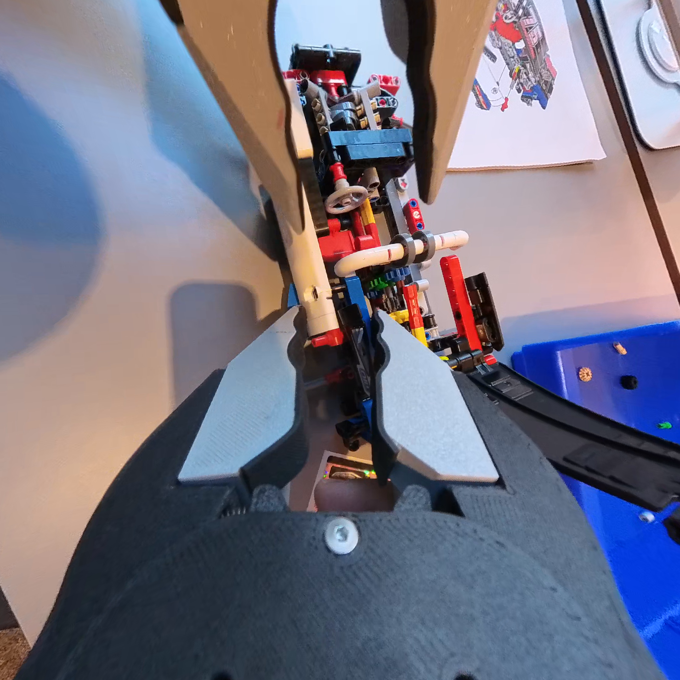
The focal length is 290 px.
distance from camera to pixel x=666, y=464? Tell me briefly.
8.5 cm, roughly.

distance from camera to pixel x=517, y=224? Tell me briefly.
25.1 cm, roughly.

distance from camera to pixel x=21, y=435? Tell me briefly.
14.0 cm, roughly.

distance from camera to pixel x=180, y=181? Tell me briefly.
17.1 cm, roughly.

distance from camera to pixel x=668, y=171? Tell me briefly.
32.7 cm, roughly.

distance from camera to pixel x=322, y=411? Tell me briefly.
18.7 cm, roughly.

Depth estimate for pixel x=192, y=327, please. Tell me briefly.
I'd say 16.7 cm.

